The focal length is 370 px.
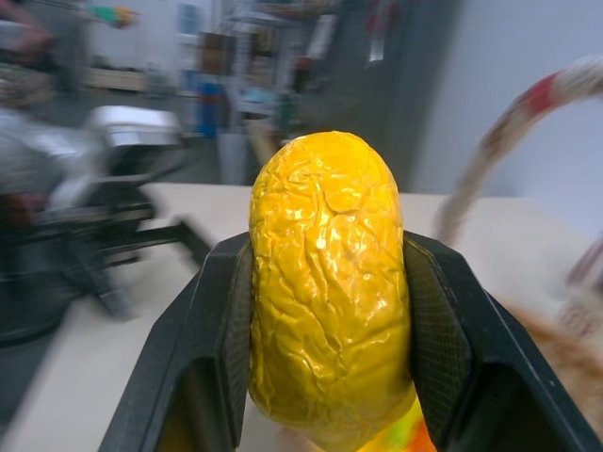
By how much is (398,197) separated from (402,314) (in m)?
0.030

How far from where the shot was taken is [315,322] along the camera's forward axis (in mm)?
71

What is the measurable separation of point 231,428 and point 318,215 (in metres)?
0.043

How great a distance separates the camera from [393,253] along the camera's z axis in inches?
3.06

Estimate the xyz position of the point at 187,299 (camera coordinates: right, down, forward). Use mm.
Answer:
(-19, 13, 66)

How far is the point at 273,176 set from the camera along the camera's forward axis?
0.289ft

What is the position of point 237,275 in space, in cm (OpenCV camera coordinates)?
(-1.1, 1.0, 7.1)

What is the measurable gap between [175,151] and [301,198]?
17.3cm

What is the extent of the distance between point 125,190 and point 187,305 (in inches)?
7.95

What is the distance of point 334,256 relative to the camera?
0.074m

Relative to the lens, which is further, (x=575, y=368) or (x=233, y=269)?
(x=575, y=368)

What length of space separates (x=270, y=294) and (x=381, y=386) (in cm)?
2.8

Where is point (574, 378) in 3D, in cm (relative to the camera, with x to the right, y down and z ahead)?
(18.6, 10.3, 24.6)

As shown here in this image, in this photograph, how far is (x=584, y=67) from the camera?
13.4cm

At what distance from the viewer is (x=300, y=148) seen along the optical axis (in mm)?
91

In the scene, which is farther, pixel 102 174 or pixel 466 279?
pixel 102 174

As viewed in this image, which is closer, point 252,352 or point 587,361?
point 252,352

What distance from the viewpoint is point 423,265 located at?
0.243ft

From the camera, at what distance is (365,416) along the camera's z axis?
72 millimetres

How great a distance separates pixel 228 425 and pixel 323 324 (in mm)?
24

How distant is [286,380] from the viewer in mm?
72
